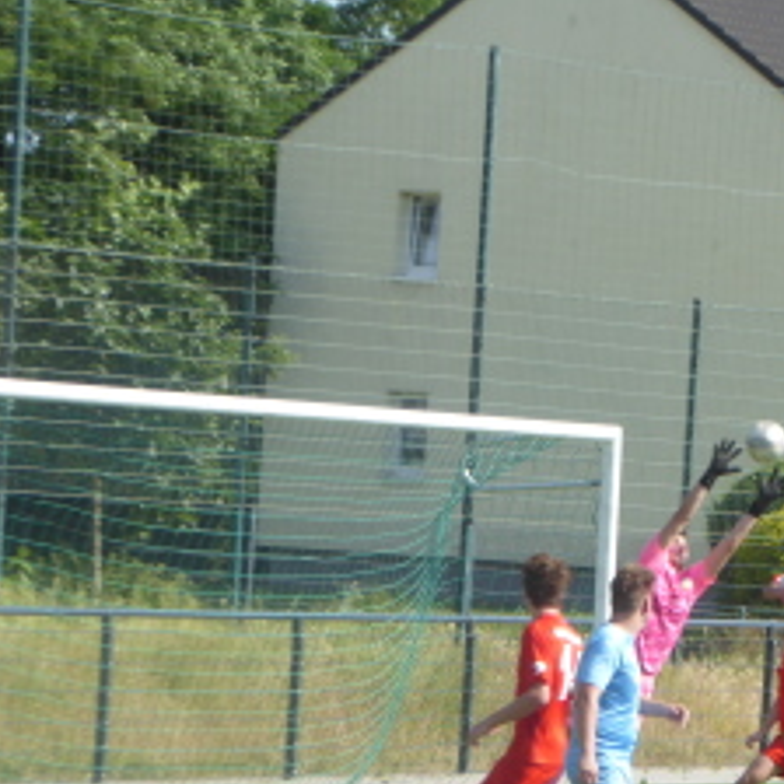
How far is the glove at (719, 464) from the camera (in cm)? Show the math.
Opposite edges: (734, 440), (710, 490)
Real size ≈ 32.6 cm
Size in pixels = √((734 - 710)² + (490 - 440)²) = 55 px
Focal length ≈ 6510 px
Distance = focal length × real size / size in pixels = 6510 × 32.6 / 55 = 3858.7 cm
